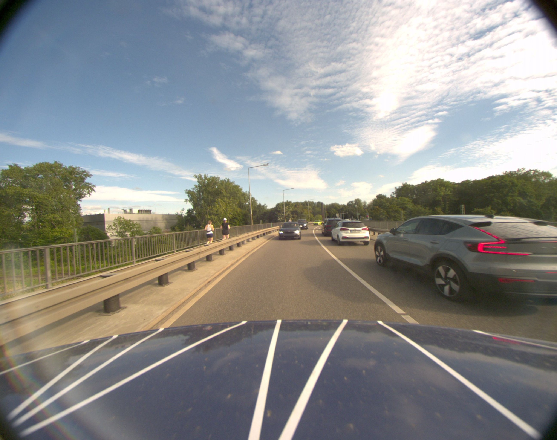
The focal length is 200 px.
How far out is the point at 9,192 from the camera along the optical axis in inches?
2187

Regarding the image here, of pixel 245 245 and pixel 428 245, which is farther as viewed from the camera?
pixel 245 245

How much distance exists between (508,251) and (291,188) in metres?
43.2

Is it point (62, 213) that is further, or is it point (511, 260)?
point (62, 213)

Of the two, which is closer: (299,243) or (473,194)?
(299,243)

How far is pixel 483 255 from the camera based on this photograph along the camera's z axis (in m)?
3.01

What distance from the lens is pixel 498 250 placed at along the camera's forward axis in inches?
115

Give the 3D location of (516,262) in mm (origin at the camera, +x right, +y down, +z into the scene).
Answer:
(3331, 559, 2748)

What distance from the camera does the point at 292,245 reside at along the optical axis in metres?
12.8

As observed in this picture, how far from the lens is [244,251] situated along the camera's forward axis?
1037cm

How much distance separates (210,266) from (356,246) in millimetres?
8307

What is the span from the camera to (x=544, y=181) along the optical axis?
6783 cm

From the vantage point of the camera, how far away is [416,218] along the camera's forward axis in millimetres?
57910

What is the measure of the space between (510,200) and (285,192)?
2890 inches

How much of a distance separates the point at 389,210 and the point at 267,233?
66025mm

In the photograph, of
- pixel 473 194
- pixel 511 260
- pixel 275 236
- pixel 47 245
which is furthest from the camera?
pixel 473 194

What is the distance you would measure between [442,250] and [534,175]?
4218 inches

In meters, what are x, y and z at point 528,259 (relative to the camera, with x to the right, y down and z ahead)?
(3.43, 0.52, 2.70)

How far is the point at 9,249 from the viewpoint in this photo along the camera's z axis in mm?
58062

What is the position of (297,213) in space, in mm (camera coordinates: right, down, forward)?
(6352, -2986, 69817)

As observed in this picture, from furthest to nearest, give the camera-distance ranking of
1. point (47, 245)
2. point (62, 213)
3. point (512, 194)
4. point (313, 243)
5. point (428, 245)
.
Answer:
point (62, 213)
point (512, 194)
point (47, 245)
point (313, 243)
point (428, 245)

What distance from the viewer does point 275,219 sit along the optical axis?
7079 cm

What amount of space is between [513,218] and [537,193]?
1377 inches
